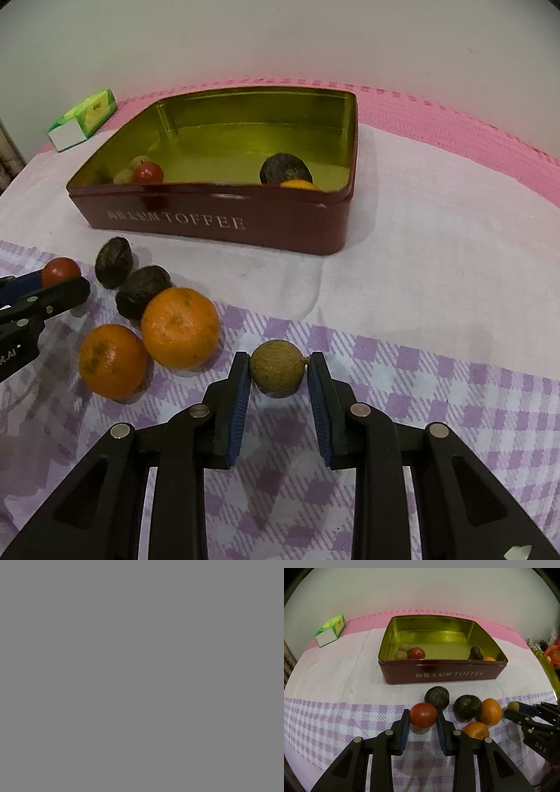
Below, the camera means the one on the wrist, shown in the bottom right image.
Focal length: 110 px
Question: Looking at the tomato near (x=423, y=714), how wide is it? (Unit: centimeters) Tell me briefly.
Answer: Somewhere near 2.9 cm.

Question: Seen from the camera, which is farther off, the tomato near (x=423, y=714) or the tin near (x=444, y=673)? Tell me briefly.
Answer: The tin is farther.

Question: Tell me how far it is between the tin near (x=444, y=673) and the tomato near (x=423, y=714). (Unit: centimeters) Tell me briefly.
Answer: They're about 8.3 cm apart.

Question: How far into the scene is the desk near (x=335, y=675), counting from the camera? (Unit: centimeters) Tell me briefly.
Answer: Depth: 17.6 cm.

